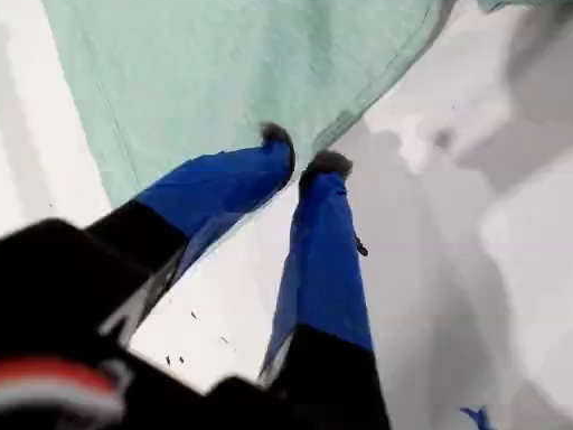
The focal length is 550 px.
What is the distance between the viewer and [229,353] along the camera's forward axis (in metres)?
0.237

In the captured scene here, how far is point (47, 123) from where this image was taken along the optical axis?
0.309 metres

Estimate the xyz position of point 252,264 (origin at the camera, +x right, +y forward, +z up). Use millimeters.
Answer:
(-14, 226, -20)

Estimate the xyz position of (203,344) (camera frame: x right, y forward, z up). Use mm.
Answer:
(-37, 246, -57)

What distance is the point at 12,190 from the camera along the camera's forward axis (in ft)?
1.109

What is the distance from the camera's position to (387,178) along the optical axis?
0.585 ft

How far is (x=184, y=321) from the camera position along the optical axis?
0.252m

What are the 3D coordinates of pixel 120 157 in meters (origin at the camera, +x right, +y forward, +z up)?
(-0.083, 0.277, 0.029)

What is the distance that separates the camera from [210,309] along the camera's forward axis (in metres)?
0.242

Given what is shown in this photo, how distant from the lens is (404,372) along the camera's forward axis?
180mm

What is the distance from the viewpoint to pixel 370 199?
0.183m

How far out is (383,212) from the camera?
0.181 meters
